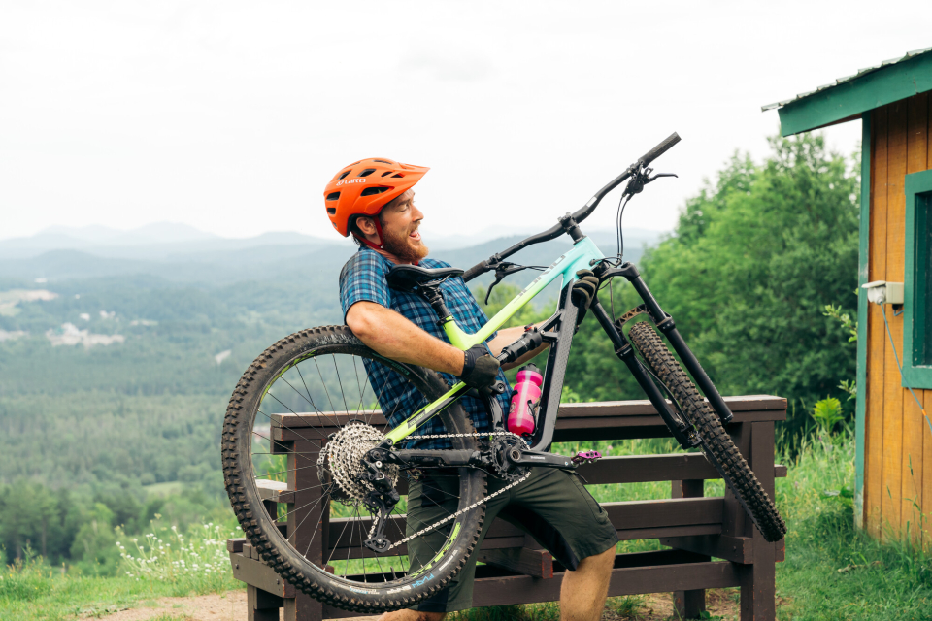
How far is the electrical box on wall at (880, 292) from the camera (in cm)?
528.1
